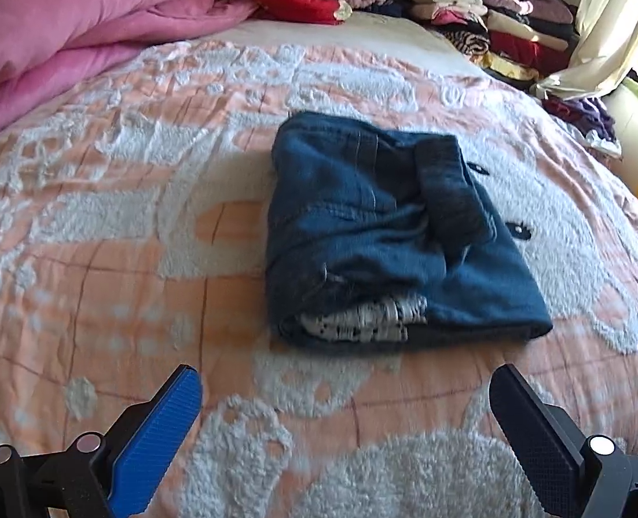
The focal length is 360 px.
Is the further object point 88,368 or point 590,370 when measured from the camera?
point 590,370

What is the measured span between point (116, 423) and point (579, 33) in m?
2.275

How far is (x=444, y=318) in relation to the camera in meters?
0.189

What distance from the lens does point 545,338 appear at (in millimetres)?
215

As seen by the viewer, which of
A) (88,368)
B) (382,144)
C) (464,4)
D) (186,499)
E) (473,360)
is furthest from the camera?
(464,4)

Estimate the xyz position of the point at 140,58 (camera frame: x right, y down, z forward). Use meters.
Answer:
(-0.319, -0.354, 0.502)

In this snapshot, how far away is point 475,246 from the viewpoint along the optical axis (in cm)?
24.0

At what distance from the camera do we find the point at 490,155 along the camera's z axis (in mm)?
404

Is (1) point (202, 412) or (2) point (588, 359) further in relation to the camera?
(2) point (588, 359)

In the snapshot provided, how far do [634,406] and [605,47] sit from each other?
1.870 metres

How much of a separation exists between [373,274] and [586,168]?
21.09 inches

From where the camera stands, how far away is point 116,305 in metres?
0.181

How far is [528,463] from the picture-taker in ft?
0.235

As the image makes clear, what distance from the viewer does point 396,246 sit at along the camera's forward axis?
175mm

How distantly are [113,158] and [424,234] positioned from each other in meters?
0.276

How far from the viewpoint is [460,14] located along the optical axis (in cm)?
131.6

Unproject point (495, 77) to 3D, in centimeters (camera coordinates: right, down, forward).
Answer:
(85.0, -90.8, 144.3)

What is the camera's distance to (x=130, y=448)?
0.065 m

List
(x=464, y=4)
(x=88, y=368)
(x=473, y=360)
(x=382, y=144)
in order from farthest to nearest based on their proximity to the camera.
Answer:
(x=464, y=4) → (x=382, y=144) → (x=473, y=360) → (x=88, y=368)

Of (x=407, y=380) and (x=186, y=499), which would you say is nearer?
(x=186, y=499)

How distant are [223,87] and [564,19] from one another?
1.981m

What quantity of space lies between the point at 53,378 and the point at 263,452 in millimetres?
123

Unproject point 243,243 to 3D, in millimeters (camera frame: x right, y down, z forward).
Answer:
(-49, -10, 228)
